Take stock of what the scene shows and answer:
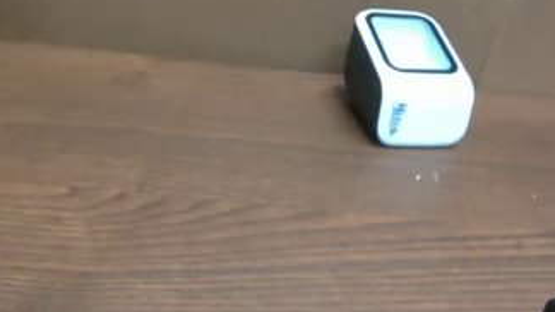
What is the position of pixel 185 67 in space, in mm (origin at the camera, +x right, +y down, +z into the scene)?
(-99, -95, 588)

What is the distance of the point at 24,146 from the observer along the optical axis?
0.418 metres

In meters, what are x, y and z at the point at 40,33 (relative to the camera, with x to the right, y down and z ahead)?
(-0.266, -0.137, 0.596)

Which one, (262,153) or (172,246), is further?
(262,153)

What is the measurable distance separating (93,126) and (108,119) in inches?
0.74

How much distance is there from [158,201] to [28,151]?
11.5cm

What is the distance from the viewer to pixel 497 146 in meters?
0.547

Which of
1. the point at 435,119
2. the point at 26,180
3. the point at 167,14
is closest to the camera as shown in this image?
the point at 26,180

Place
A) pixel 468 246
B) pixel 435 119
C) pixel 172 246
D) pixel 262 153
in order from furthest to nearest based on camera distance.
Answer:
pixel 435 119
pixel 262 153
pixel 468 246
pixel 172 246

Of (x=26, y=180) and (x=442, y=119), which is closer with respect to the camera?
(x=26, y=180)

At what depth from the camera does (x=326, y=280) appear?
355 millimetres

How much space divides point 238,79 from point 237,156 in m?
0.149

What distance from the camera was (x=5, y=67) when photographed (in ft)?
1.726

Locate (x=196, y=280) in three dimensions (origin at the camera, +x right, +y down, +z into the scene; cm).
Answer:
(-5.0, 7.4, 33.4)

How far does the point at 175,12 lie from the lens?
59.5 centimetres

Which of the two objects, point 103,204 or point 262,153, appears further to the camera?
point 262,153

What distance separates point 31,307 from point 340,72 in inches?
17.41

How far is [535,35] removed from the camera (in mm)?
636

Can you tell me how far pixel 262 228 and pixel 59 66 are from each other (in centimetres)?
30.0

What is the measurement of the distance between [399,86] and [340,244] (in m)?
0.168

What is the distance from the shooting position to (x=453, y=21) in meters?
0.620

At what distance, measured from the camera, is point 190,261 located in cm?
34.6

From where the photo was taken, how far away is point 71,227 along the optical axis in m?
0.351
